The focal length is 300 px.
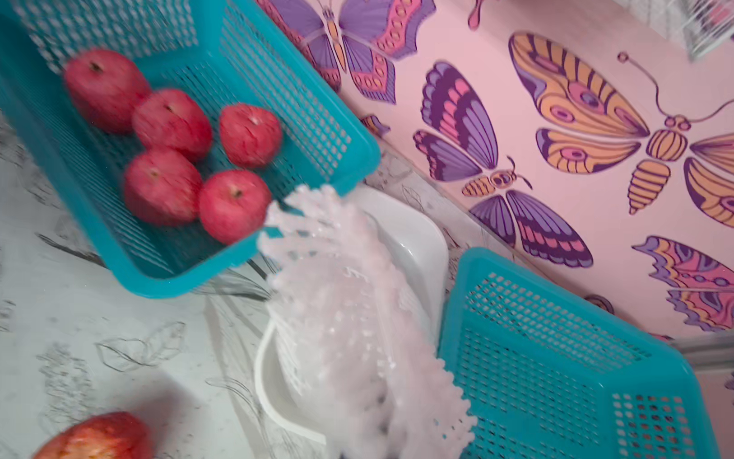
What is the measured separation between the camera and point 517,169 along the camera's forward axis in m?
0.436

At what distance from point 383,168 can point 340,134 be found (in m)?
0.128

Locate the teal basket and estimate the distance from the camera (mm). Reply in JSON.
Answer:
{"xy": [239, 40], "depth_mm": 419}

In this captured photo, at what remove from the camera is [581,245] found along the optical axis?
1.490 ft

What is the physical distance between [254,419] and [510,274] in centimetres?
29.8

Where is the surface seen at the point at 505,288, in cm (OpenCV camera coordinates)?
(16.8, 6.5, 35.9)

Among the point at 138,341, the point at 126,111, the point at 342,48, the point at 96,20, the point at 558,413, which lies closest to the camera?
the point at 138,341

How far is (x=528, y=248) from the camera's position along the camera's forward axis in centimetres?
51.2

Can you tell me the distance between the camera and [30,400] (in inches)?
10.25

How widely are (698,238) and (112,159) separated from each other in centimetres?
71.0

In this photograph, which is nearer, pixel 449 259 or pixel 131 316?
pixel 131 316

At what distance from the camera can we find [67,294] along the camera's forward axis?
295 mm

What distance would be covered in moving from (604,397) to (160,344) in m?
0.564

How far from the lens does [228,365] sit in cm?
31.0

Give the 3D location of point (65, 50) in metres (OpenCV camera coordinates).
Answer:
(-0.335, -0.186, 0.355)

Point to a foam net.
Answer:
(358, 321)

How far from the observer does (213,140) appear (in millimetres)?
378

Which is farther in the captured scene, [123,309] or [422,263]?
[422,263]

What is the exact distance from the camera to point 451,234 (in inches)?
18.53
